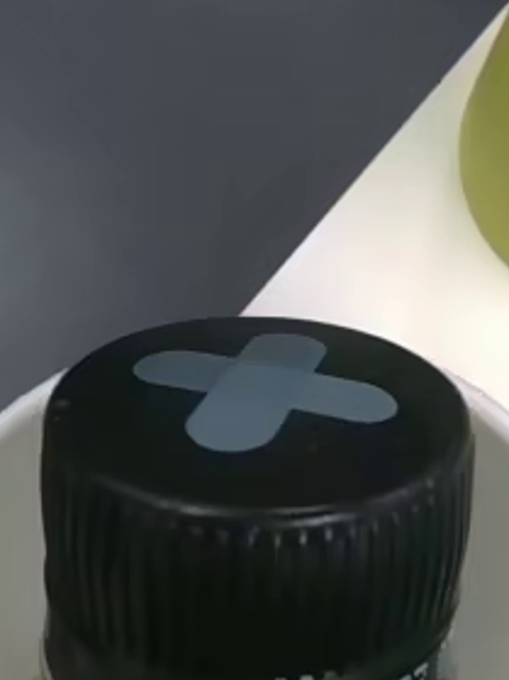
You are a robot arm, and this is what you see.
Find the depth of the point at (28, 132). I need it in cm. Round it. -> 50
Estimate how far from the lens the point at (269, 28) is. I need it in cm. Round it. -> 52
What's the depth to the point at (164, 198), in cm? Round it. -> 50
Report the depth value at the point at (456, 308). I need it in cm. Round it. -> 49
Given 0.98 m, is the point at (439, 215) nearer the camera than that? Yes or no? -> Yes.
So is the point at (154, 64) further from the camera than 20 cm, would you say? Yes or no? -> Yes.
